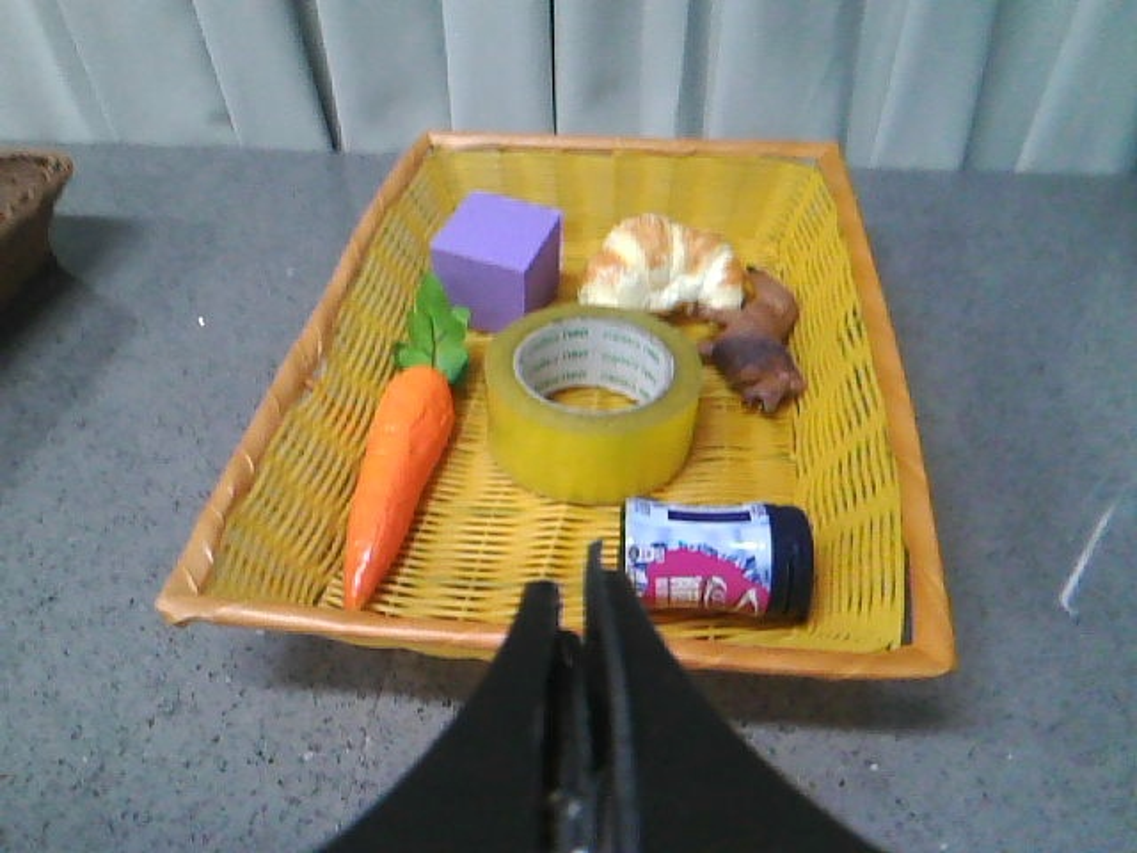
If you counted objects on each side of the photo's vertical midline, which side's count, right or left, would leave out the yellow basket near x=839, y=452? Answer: left
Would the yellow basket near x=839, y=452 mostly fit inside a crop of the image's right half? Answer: yes
